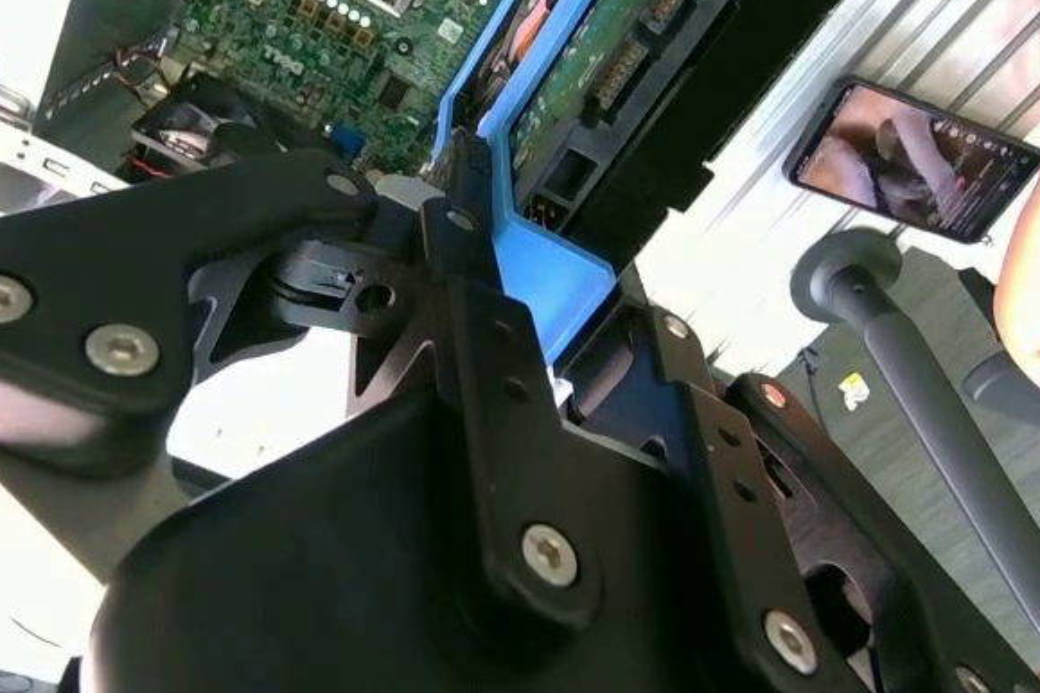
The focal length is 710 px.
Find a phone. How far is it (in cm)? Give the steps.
Position in the image: (879, 149)
Opposite edges: (894, 220), (933, 108)
Size in the image = sqrt((933 - 894)^2 + (220 - 108)^2) = 119 px
Real size ≈ 8.1 cm
Distance = focal length * real size / size in the image = 710 * 8.1 / 119 = 48.3 cm
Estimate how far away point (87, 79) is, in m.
0.355
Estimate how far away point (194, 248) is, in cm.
8.3
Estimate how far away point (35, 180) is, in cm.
50.4
